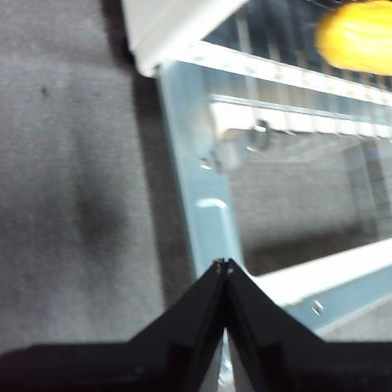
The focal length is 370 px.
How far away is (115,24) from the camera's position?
23.2 centimetres

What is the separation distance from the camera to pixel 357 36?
213 mm

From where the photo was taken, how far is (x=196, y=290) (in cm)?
10.5

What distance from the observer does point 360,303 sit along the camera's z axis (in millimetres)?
254

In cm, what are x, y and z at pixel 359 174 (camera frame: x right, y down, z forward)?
(16.8, -2.2, 37.0)

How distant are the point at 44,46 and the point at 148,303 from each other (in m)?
0.149

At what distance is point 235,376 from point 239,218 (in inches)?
6.37

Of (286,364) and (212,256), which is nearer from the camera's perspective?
(286,364)

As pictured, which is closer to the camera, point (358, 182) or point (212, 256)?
point (212, 256)

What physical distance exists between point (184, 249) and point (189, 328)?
145 millimetres

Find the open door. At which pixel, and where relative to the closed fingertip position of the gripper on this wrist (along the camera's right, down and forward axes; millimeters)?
(193, 180), offset (-11, -38, 71)

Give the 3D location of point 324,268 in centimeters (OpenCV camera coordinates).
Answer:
(8.6, 4.8, 24.3)

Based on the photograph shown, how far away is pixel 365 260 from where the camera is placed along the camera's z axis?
27.4cm

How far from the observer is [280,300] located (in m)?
0.211

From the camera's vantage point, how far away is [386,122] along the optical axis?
0.350m

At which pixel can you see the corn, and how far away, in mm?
[383, 37], 217 mm

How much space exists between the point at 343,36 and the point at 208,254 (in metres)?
0.149

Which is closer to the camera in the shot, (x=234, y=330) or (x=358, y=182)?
(x=234, y=330)

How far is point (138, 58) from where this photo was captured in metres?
0.200
